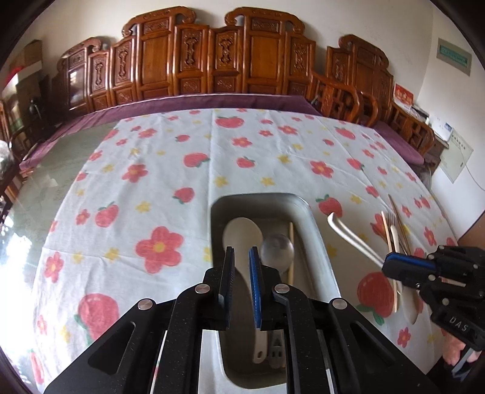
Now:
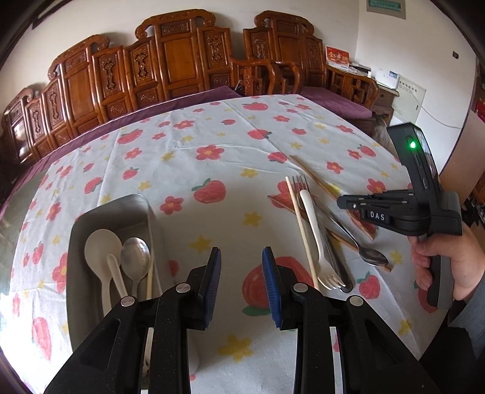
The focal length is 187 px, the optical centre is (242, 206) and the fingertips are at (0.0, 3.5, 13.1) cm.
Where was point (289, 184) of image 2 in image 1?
[384, 218]
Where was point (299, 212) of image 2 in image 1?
[390, 243]
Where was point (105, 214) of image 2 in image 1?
[245, 202]
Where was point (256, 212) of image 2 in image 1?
[364, 234]
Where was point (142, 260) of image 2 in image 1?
[291, 256]
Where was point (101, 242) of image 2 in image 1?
[243, 230]
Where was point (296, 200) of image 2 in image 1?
[388, 232]
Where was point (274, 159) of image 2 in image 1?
[370, 192]
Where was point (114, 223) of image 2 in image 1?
[247, 212]
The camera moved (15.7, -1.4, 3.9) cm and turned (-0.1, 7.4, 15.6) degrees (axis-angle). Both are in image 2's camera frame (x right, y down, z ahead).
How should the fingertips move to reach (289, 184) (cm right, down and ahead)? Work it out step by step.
In image 1: (384, 218)
Lens distortion: too large to triangulate
Estimated depth ≈ 26.8 cm
Right of the camera ≈ 6.9 cm
Down from the camera ≈ -3.2 cm
From the fingertips = (right, down, depth) - fingertips = (6.9, -3.2, 26.8) - (0.0, 3.5, 13.1) = (6.9, -6.7, 13.7) cm
Between the fingers? no
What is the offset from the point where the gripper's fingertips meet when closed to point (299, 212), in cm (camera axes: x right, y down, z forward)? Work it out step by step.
In image 1: (390, 243)
Lens distortion: too large to triangulate
Estimated depth ≈ 23.8 cm
Right of the camera ≈ 7.5 cm
Down from the camera ≈ 0.9 cm
From the fingertips = (right, down, depth) - fingertips = (7.5, 0.9, 23.8) - (0.0, 3.5, 13.1) = (7.5, -2.6, 10.7) cm
Between the fingers? no
